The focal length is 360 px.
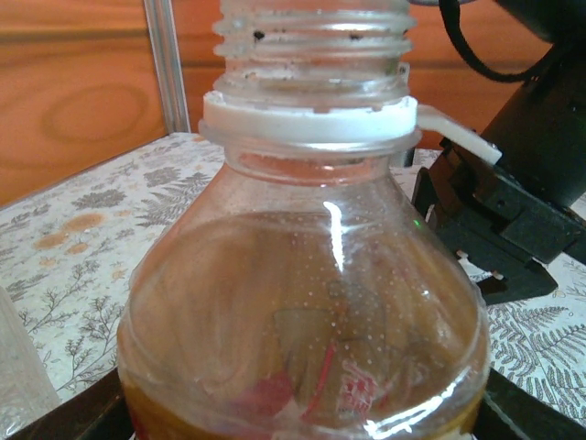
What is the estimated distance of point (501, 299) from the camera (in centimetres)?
18.1

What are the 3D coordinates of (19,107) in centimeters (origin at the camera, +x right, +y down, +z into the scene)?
(-36.5, -14.8, 47.1)

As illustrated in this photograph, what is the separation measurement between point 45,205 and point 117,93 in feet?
0.925

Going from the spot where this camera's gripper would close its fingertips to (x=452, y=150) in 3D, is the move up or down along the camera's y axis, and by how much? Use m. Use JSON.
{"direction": "up", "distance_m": 0.071}

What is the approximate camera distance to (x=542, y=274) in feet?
0.550

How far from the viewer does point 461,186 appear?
0.173m

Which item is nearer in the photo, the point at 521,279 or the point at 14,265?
the point at 521,279

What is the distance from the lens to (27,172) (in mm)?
491

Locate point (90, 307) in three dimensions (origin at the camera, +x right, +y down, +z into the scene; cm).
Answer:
(-15.2, 6.6, 26.4)

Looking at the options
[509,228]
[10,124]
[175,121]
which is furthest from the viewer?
[175,121]

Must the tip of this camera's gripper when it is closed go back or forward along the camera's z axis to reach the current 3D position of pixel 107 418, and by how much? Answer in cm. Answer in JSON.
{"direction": "back", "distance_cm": 4.1}

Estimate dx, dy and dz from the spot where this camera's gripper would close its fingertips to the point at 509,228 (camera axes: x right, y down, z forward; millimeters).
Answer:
(92, -29, 59)

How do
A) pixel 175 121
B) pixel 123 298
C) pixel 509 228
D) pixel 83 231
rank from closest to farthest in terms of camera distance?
pixel 509 228, pixel 123 298, pixel 83 231, pixel 175 121

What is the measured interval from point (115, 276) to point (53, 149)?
0.341 meters

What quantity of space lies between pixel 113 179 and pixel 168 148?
0.141 metres

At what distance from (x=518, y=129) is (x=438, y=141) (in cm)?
45.5

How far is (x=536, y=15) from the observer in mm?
131

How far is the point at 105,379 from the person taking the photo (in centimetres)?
6.4

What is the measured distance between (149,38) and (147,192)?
15.04 inches

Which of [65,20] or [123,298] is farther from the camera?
[65,20]

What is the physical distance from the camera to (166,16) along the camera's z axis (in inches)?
25.65

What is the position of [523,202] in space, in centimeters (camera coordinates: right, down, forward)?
(9.5, -0.7, 14.6)

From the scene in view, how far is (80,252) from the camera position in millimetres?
332

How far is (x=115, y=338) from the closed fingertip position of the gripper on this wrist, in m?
0.192

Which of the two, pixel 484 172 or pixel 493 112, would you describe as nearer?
pixel 484 172

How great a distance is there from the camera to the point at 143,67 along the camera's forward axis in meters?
0.666

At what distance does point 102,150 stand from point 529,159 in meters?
0.626
